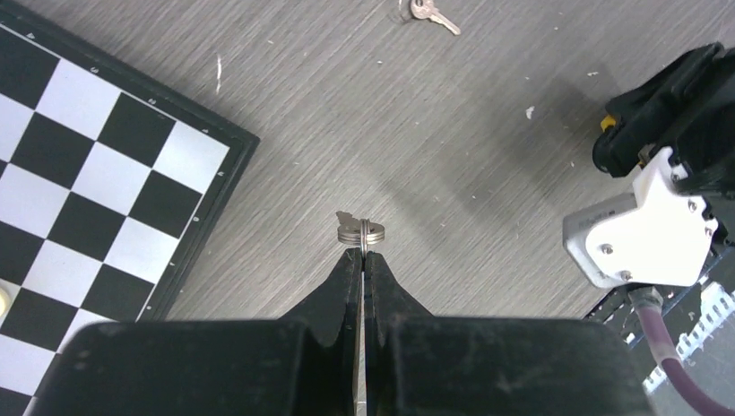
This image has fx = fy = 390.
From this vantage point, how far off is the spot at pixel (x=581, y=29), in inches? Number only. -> 12.3
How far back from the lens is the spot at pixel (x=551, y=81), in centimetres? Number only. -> 31.6
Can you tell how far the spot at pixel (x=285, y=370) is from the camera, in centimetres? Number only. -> 3.2
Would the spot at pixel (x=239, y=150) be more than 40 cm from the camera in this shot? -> No.
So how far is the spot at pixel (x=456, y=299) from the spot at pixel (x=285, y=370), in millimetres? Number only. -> 325
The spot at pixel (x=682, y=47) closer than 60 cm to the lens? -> Yes.
